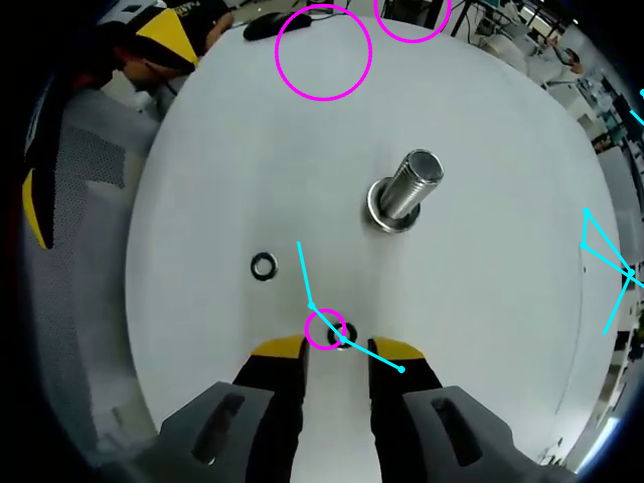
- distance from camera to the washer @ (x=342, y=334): 5 inches
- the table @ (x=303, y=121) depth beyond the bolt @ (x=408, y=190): 3 inches
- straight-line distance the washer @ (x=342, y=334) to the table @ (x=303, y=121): 7 inches
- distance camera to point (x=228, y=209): 6 inches
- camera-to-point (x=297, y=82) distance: 7 inches
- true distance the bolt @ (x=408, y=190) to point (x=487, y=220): 4 inches
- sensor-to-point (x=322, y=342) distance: 5 inches
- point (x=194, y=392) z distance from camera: 5 inches
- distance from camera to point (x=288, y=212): 6 inches
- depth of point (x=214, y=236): 6 inches
